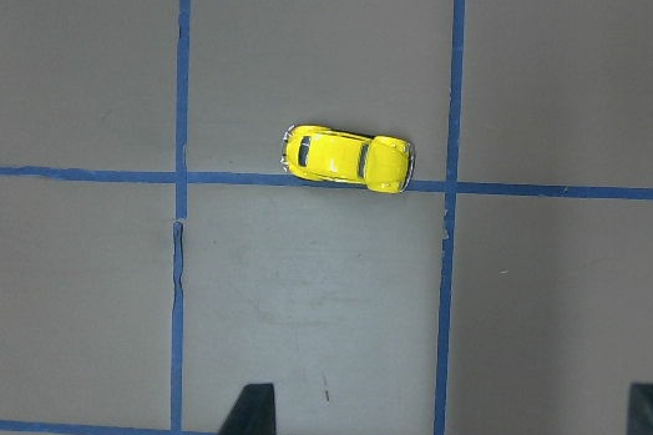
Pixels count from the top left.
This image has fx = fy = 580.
How big is the gap between the gripper tips and the yellow beetle car? Give it in cm. Tell me briefly.

The distance from the fingertips to the yellow beetle car is 34.1 cm.

